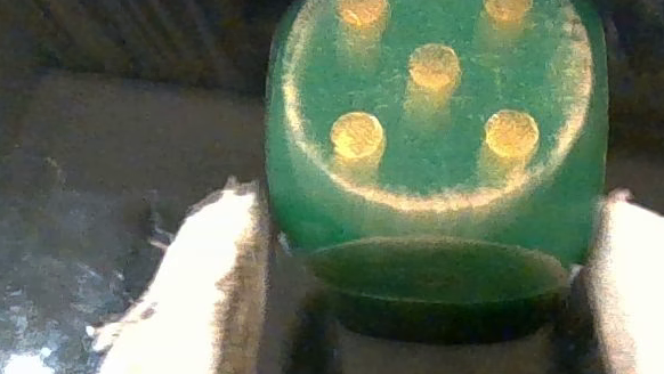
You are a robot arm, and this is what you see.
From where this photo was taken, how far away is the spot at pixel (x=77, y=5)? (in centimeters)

~18.6 centimeters

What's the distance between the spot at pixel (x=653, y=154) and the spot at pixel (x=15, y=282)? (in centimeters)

~13.7 centimeters

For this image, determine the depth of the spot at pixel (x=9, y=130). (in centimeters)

~17.5 centimeters

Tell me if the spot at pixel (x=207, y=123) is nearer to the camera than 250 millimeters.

Yes

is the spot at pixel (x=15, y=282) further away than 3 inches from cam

Yes

